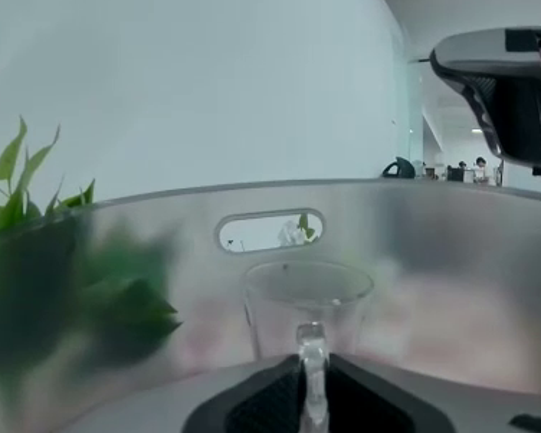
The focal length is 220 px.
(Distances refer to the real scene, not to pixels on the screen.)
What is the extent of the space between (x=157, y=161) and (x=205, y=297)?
346 mm

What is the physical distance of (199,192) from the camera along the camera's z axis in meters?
0.15

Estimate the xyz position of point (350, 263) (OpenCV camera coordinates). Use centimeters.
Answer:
(6.8, 4.0, 17.2)

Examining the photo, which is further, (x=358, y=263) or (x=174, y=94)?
(x=174, y=94)

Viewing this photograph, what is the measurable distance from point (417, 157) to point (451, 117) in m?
1.38

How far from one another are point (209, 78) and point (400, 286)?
55.5 cm

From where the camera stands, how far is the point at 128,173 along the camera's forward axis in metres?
0.38

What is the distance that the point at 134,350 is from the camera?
16.0cm

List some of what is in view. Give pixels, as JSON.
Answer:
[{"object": "cup", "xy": [307, 302]}]

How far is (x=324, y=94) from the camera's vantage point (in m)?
0.77

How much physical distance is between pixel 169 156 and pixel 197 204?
335mm

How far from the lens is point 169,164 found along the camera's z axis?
43.0cm

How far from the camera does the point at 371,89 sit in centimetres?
105.2

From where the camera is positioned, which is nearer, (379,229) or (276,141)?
(379,229)

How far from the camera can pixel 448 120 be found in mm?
2276

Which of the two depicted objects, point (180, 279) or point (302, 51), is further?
point (302, 51)

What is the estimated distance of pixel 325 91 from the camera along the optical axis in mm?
776

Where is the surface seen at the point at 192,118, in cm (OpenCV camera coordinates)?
(-17.1, -21.1, 45.6)
